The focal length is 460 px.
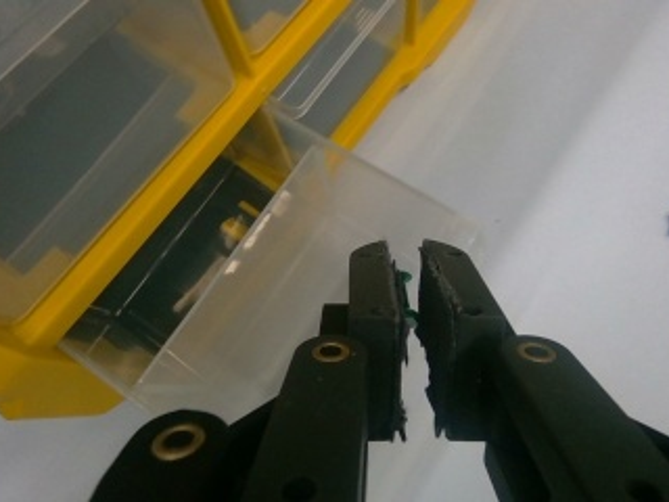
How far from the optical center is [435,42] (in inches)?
11.56

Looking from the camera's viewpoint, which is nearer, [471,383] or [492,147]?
[471,383]

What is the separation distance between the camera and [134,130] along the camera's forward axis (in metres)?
0.151

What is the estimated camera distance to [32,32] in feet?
0.353

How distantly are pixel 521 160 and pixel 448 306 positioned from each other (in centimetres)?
23.7

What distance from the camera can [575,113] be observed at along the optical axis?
28.9 centimetres

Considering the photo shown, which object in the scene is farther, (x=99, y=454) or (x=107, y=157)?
(x=99, y=454)

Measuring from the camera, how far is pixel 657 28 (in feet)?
0.993

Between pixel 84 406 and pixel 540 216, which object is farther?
pixel 540 216

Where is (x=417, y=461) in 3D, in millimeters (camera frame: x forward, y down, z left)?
(239, 112, -44)

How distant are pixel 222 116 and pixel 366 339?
126 millimetres

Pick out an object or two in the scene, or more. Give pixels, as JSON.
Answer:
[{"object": "small green pin", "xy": [406, 279]}, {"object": "pulled-out clear drawer", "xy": [268, 283]}]

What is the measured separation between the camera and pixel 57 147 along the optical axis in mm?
132

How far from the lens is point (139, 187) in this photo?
0.164 meters

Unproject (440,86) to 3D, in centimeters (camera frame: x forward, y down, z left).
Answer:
(30.7, -11.3, -7.3)

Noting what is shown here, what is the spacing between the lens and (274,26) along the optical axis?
0.176m

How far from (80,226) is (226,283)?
54 millimetres

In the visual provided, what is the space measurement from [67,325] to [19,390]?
0.078ft
